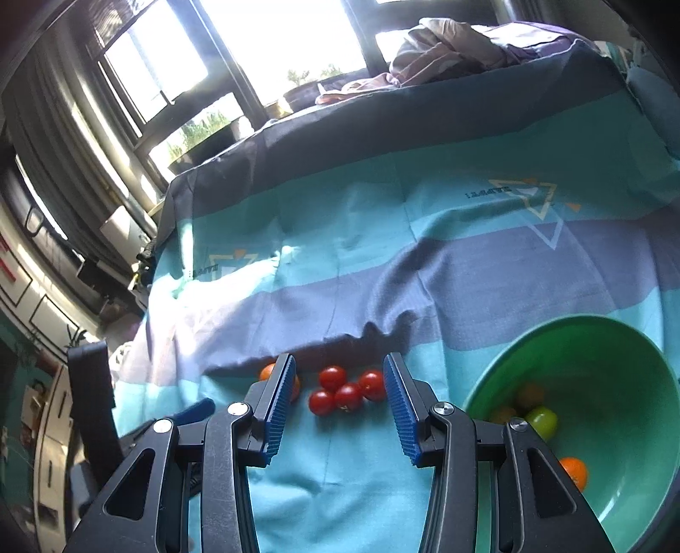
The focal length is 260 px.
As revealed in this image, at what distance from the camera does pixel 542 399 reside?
0.514 ft

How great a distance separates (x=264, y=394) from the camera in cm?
8.5

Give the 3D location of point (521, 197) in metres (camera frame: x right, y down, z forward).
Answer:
(0.290, -0.150, 0.323)

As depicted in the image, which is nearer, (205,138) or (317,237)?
(317,237)

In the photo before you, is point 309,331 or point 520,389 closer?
point 520,389

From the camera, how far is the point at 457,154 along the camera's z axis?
410mm

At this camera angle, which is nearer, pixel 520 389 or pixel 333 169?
pixel 520 389

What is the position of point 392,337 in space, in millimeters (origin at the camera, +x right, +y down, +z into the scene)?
(51, 45, 249)

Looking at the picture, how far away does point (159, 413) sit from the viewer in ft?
1.046

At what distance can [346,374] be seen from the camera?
25.8cm

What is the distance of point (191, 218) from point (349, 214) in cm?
39.0

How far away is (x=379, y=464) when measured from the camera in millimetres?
195

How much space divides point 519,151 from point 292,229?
47.5 cm

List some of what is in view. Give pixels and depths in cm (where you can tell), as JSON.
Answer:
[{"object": "green tomato", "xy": [542, 422], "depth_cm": 13.5}, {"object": "small orange fruit", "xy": [573, 472]}, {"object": "tomatoes", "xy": [344, 389], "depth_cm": 23.8}, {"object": "green bowl", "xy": [564, 320]}]

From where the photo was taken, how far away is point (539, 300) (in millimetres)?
227

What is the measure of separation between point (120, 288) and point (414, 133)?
1463mm

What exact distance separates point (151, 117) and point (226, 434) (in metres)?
1.504

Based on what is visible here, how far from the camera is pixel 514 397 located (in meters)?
0.174
